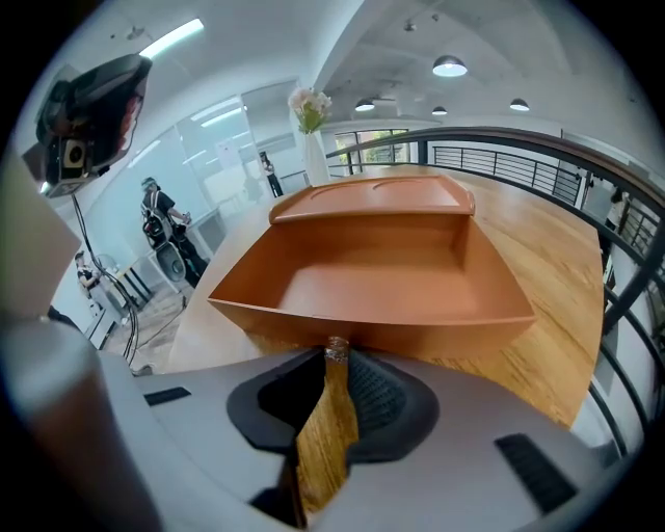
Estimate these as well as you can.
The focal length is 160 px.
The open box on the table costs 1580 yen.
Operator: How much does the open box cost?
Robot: 1580 yen
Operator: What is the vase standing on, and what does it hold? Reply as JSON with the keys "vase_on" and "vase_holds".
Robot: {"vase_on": "wooden table", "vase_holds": "flowers"}
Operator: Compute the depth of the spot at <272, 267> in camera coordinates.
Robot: Roughly 7.7 inches
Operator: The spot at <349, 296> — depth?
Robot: Roughly 6.2 inches
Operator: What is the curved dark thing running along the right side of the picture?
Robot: A metal railing
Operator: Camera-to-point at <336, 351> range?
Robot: Roughly 4.1 inches
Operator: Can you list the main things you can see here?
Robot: Orange-brown box, wooden table, vase of flowers, black railing, gripper, people, ceiling lamps
